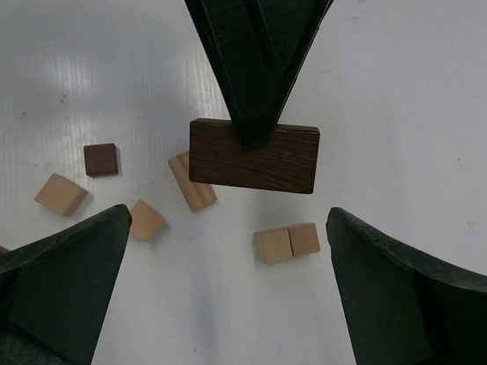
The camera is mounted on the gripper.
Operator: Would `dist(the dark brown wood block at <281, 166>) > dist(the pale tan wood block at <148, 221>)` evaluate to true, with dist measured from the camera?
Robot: no
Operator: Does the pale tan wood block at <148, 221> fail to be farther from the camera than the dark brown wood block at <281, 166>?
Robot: no
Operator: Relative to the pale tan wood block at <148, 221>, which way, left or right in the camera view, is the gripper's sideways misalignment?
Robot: right
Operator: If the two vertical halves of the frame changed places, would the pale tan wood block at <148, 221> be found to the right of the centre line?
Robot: yes
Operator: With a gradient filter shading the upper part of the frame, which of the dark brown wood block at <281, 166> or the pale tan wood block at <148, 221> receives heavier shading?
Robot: the dark brown wood block
